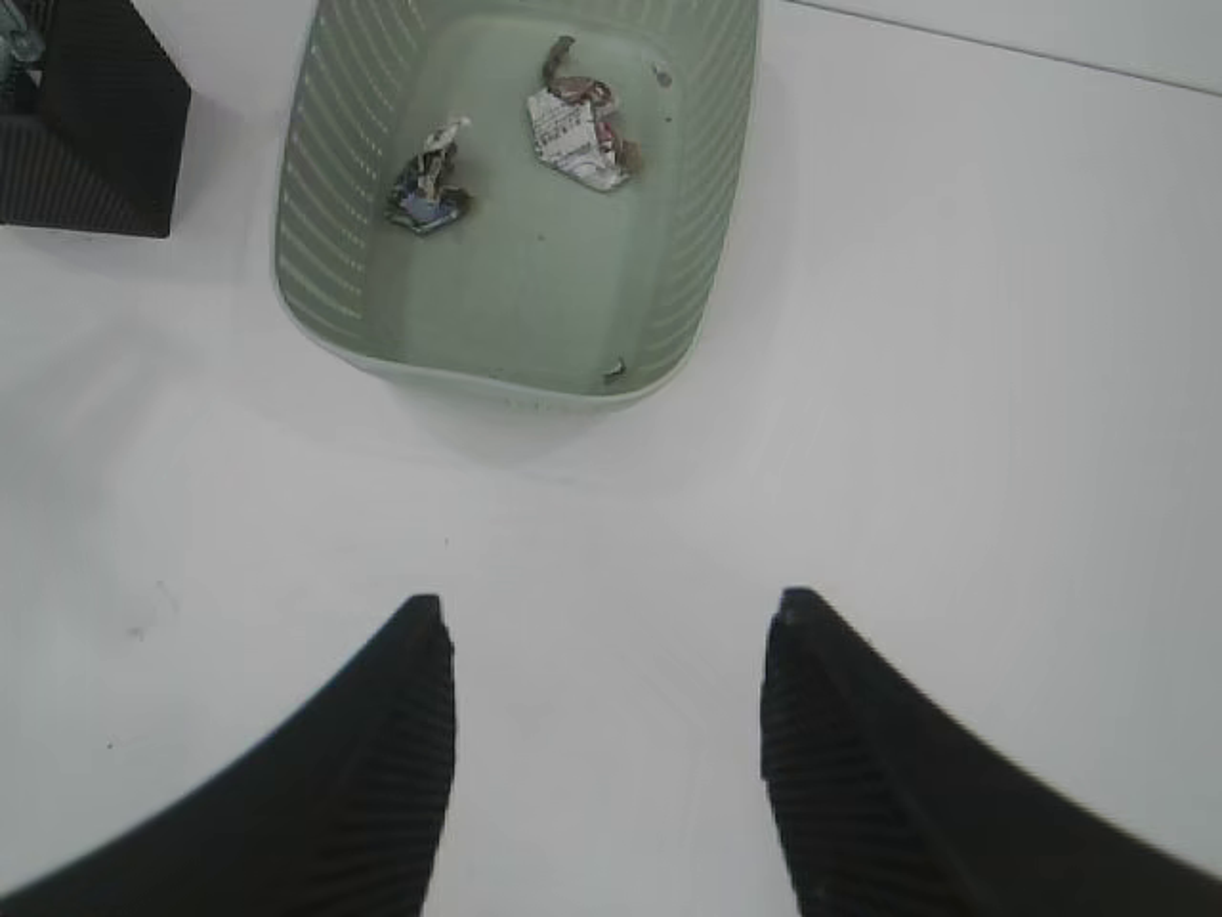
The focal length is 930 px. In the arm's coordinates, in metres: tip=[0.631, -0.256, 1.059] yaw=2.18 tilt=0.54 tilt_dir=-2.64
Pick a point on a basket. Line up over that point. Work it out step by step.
Basket: at (333, 211)
Going straight down, the gripper lands at: (553, 553)
Gap right in the image ≈ -0.085 m
Gap up in the image ≈ 0.133 m
Image right, in the arm's axes = (cos(yaw), sin(yaw)) = (cos(2.18), sin(2.18)) = (-0.572, 0.820)
Image up, in the arm's axes = (-sin(yaw), cos(yaw)) = (-0.820, -0.572)
Move = gap right × image right + gap up × image up = -0.085 × (-0.572, 0.820) + 0.133 × (-0.820, -0.572) = (-0.060, -0.146) m
New position = tip + move = (0.631, -0.256) + (-0.060, -0.146) = (0.571, -0.402) m
Distance to move = √((-0.060)² + (-0.146)²) = 0.158 m
Lined up to begin with (within 0.02 m)? 0.158 ≥ 0.02, so no
